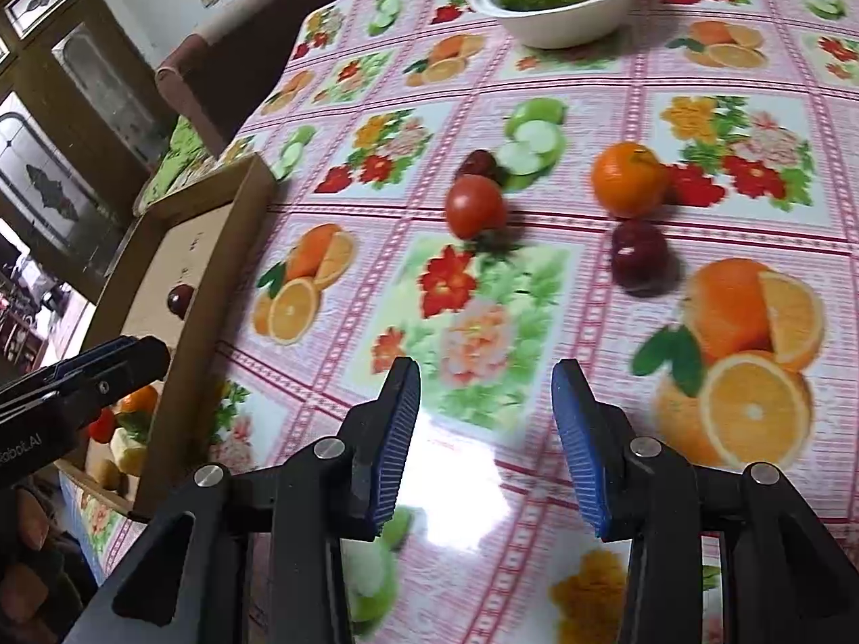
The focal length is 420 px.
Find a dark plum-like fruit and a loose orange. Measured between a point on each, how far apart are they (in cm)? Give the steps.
Dark plum-like fruit: at (639, 253), depth ≈ 15.5 cm
Loose orange: at (628, 178), depth ≈ 17.1 cm
Gap in the image plane ≈ 3.3 cm
Depth gap = 17.1 - 15.5 = 1.6 cm
Total distance = √(gap in the image plane² + depth gap²) = √(3.3² + 1.6²) = 3.7 cm
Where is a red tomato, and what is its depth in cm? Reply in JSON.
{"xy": [474, 205], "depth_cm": 19.4}
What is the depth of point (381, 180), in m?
0.278
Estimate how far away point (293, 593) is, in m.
0.040
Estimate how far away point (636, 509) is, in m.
0.063
